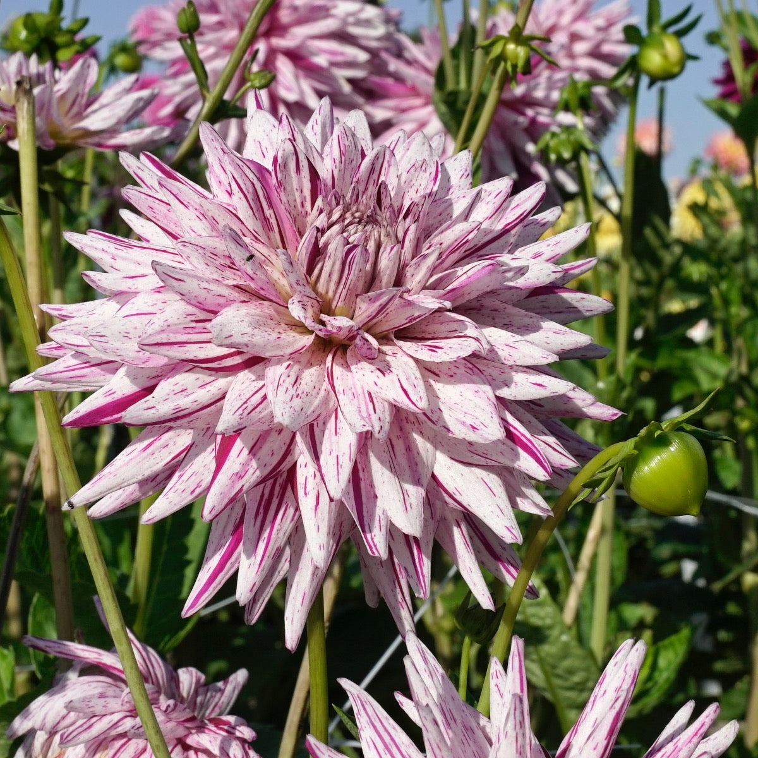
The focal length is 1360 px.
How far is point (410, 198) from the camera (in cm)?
41.8
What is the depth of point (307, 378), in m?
0.393
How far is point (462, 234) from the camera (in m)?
0.405
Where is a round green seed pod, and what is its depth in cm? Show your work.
Position in the image: (667, 474)
Opposite edges: (660, 514), (677, 431)
Span in pixels = sqrt((677 - 660)**2 + (514 - 431)**2) = 85 px
Physical span ~ 2.3 cm
Distance from the camera = focal length * physical span / span in pixels = 1360 * 2.3 / 85 = 36.8 cm
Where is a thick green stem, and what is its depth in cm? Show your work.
Position in the image: (38, 331)
Opposite edges: (25, 76), (61, 636)
Span in pixels = sqrt((61 - 25)**2 + (636 - 76)**2) = 561 px
Physical span ~ 18.5 cm
Distance from the camera = focal length * physical span / span in pixels = 1360 * 18.5 / 561 = 44.8 cm
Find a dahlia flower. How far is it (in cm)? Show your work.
Position in the image: (330, 359)
Opposite edges: (48, 309), (613, 414)
Span in pixels = sqrt((613 - 48)**2 + (414 - 309)**2) = 575 px
Physical span ~ 16.8 cm
Distance from the camera = focal length * physical span / span in pixels = 1360 * 16.8 / 575 = 39.7 cm
